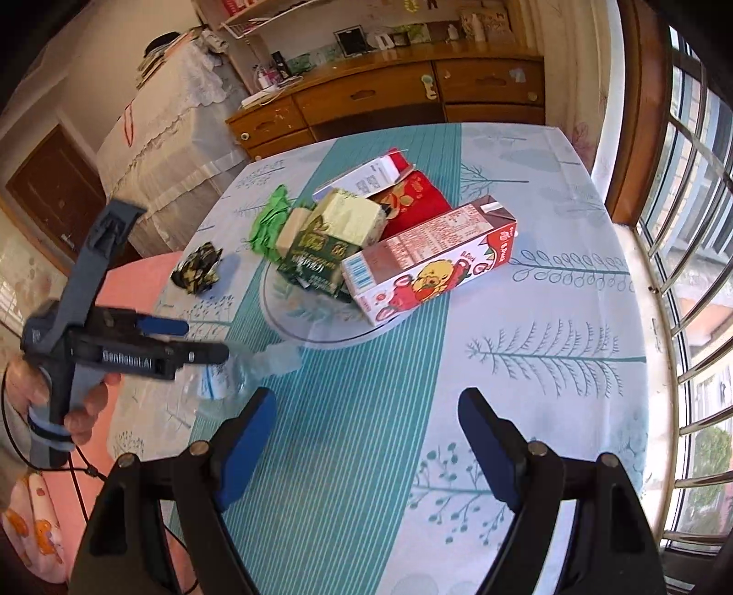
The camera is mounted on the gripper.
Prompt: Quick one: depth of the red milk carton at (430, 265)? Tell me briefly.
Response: The distance between the lens and the red milk carton at (430, 265) is 7.4 in.

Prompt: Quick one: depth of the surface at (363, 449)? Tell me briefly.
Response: The distance between the lens and the surface at (363, 449) is 7.4 in.

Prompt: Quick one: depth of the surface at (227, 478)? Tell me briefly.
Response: The distance between the lens and the surface at (227, 478) is 2.5 in.

